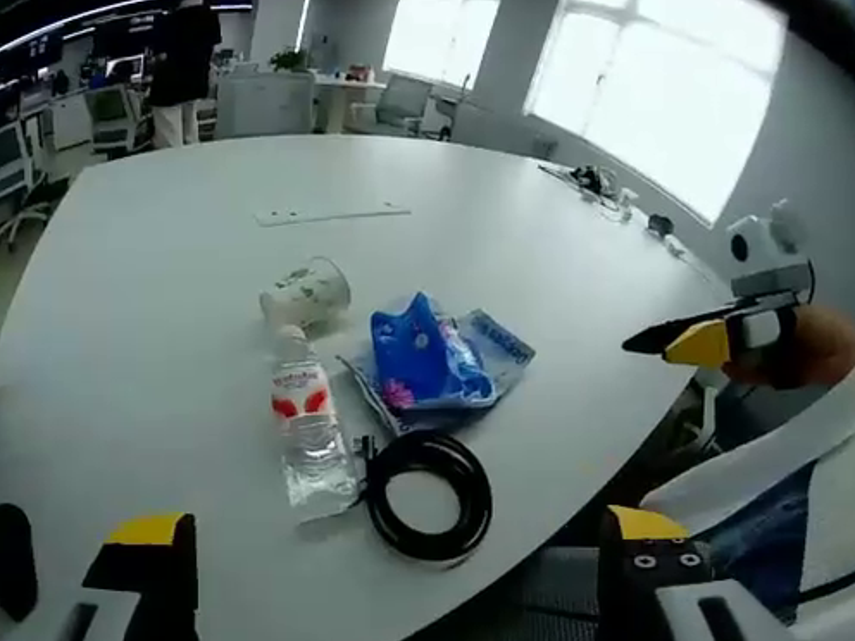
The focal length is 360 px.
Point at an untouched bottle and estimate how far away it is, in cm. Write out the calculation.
Position in the image: (323, 485)
Edges: (280, 427), (335, 413)
Size in the image = √((335 - 280)² + (427 - 413)²) = 57 px
Physical size ≈ 4.3 cm
Depth = focal length · physical size / size in the image = 360 · 4.3 / 57 = 27.2 cm
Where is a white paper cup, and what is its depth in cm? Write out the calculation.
Position in the image: (311, 295)
Edges: (269, 321), (342, 275)
Size in the image = √((342 - 269)² + (321 - 275)²) = 86 px
Physical size ≈ 9.1 cm
Depth = focal length · physical size / size in the image = 360 · 9.1 / 86 = 38.1 cm
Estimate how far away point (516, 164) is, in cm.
126.9
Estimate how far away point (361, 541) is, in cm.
25.6
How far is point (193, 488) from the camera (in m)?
0.25
